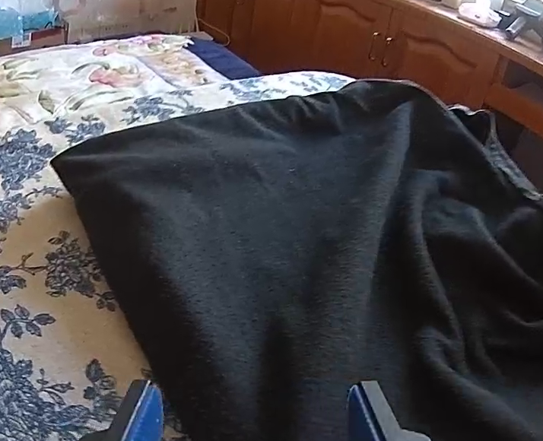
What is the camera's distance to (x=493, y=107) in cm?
118.2

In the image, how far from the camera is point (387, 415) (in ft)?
0.30

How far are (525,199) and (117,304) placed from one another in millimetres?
238

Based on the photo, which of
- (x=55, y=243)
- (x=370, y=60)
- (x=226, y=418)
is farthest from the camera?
(x=370, y=60)

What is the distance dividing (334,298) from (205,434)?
79 mm

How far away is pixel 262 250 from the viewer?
0.724 ft

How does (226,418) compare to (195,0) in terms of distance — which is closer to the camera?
(226,418)

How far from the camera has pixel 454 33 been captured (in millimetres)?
1193

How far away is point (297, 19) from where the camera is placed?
1652 millimetres

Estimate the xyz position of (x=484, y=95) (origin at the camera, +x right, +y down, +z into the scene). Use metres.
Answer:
(0.591, -0.362, 1.183)

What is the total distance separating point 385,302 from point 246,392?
0.08 metres

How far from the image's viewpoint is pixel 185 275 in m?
0.20

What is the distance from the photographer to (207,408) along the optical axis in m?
0.15

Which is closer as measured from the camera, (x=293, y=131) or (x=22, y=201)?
(x=22, y=201)

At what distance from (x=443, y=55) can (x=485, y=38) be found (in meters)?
0.15

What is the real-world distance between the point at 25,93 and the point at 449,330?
1.04m

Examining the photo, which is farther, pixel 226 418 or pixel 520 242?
pixel 520 242

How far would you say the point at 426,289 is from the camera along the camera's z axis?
0.20 meters

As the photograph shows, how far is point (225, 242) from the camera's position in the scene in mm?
218

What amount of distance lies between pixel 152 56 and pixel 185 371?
3.932ft

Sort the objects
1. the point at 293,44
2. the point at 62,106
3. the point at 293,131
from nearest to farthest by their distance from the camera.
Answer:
1. the point at 293,131
2. the point at 62,106
3. the point at 293,44

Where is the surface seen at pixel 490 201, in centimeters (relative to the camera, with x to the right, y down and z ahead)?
(13.4, -1.4, 26.4)

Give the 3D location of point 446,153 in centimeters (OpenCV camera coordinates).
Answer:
(11.4, -4.6, 28.9)
